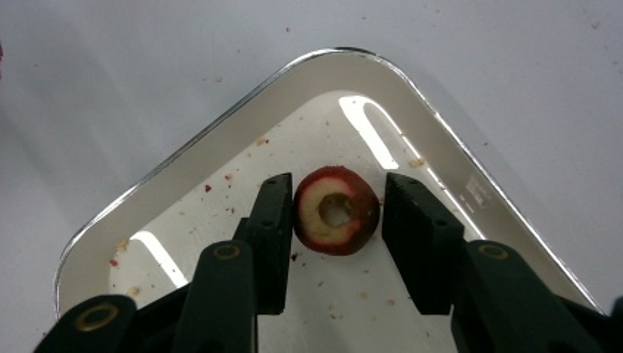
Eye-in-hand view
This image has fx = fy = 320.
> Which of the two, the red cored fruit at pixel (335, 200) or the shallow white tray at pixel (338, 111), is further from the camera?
I'd go with the shallow white tray.
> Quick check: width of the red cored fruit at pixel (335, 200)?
roughly 2.2 centimeters
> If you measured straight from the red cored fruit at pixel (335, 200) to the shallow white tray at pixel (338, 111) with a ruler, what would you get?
That's roughly 4.6 centimeters.
